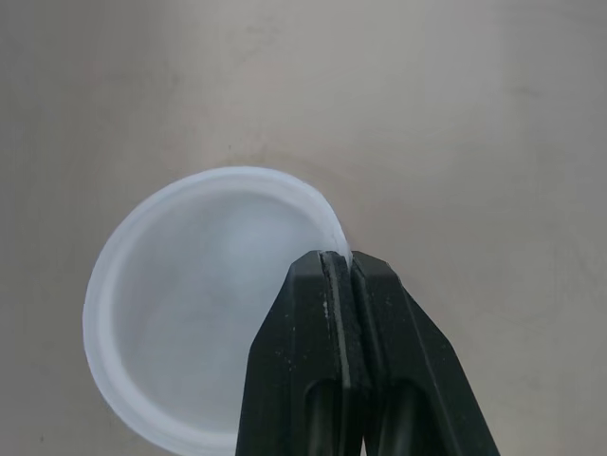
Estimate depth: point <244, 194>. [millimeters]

94 mm

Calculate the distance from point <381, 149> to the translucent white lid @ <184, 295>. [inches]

2.9 in

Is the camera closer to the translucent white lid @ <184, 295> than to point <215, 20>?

yes

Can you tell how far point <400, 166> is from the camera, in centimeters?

11.6 cm

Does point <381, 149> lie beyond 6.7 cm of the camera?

yes

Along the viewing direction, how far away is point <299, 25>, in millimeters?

124 mm

